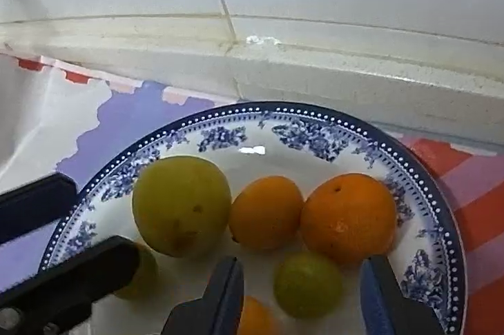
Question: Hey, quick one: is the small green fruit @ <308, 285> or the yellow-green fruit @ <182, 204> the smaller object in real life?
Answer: The small green fruit

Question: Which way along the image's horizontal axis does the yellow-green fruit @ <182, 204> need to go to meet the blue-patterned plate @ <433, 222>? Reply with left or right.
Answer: Right

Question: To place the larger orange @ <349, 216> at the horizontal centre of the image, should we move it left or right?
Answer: Left

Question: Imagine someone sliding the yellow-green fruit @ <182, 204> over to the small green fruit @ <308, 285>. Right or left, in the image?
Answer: Right

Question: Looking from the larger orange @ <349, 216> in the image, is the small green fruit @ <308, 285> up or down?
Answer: Down

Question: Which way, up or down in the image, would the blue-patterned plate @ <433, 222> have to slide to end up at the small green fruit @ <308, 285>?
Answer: Down

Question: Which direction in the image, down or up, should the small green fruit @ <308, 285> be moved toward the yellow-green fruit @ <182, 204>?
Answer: Up

